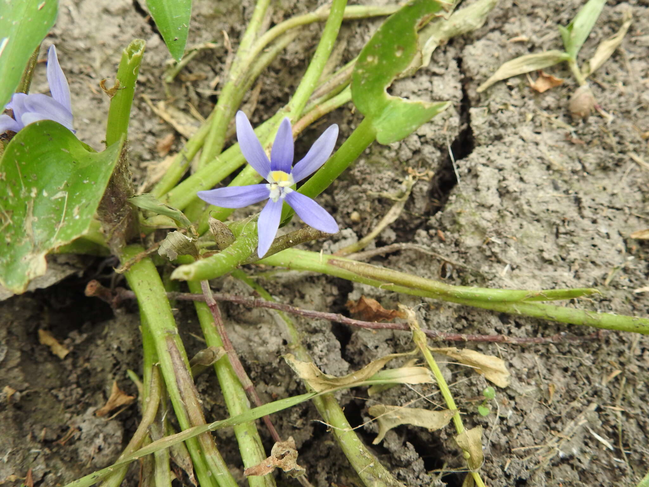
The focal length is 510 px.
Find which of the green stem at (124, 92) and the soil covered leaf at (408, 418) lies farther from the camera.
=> the soil covered leaf
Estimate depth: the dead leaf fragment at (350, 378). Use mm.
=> ~126 millimeters
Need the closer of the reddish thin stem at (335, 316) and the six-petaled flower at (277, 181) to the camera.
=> the six-petaled flower
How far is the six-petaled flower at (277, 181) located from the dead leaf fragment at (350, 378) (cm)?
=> ~5.2 centimeters
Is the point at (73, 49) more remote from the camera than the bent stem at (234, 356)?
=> yes
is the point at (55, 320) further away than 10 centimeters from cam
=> yes
